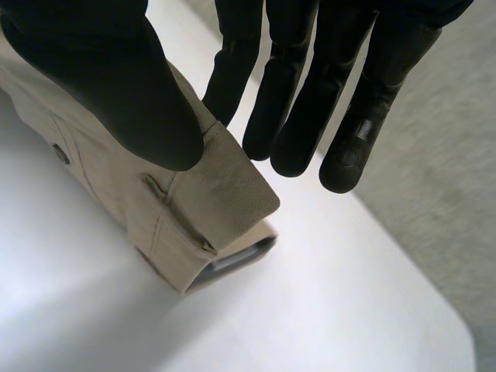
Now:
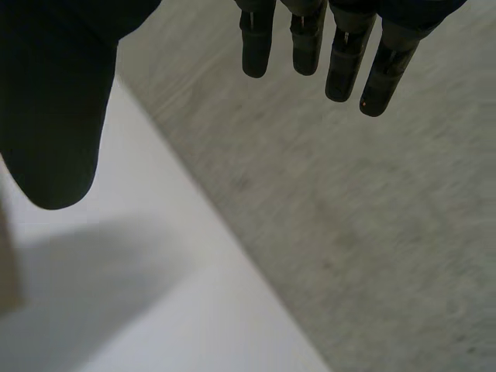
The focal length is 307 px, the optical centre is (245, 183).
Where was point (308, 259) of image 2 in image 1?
[419, 212]
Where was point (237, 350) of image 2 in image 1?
[365, 270]
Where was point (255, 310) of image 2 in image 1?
[377, 248]
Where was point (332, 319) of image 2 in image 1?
[443, 258]
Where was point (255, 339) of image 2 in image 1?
[377, 266]
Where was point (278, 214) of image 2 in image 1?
[392, 179]
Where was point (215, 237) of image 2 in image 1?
[344, 199]
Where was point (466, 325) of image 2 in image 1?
out of view
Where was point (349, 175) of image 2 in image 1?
[452, 145]
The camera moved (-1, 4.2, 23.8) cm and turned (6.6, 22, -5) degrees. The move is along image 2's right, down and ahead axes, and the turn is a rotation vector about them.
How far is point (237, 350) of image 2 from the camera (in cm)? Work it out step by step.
Match in image 1: (365, 270)
Lens distortion: small
With the camera's turn undone = (365, 270) rotated by (-6.6, -22, 5) degrees = (235, 308)
Parallax in y = 308 - 350 = -42 px
Pixels from centre = 308 - 183 = 125 px
Depth = (focal length * move down - pixels from centre * move ahead) / parallax = (307 * 4.2 - 125 * 23.8) / (-42) = (1289.4 - 2975) / (-42) = -1685.6 / (-42) = 40.1 cm
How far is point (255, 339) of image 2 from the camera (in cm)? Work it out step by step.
Match in image 1: (377, 266)
Lens distortion: small
With the camera's turn undone = (377, 266) rotated by (-6.6, -22, 5) degrees = (246, 303)
Parallax in y = 303 - 339 = -36 px
Pixels from centre = 303 - 183 = 120 px
Depth = (focal length * move down - pixels from centre * move ahead) / parallax = (307 * 4.2 - 120 * 23.8) / (-36) = (1289.4 - 2856) / (-36) = -1566.6 / (-36) = 43.5 cm
